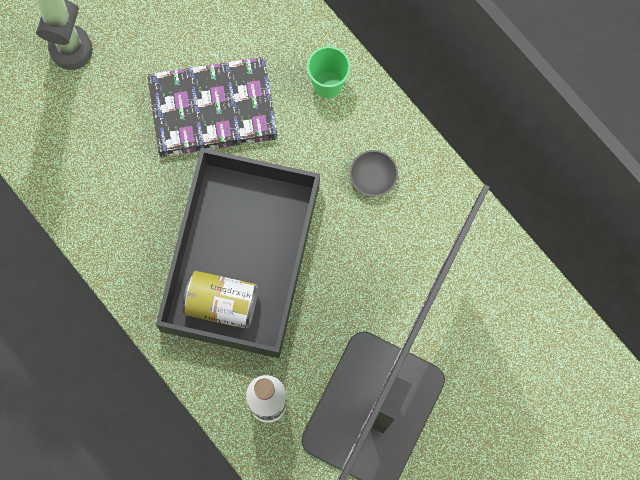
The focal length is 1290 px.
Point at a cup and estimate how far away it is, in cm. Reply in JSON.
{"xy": [328, 71], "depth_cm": 220.9}
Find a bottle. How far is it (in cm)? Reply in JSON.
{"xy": [266, 398], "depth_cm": 185.9}
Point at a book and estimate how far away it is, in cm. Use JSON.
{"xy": [212, 107], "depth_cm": 216.2}
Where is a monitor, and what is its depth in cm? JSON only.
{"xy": [363, 388], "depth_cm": 208.5}
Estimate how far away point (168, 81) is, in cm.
217.1
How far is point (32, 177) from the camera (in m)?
2.17
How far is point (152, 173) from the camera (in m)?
2.17
